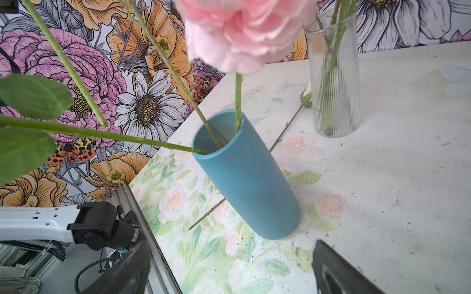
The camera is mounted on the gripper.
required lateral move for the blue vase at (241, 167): right
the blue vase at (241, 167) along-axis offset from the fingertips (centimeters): 8.9
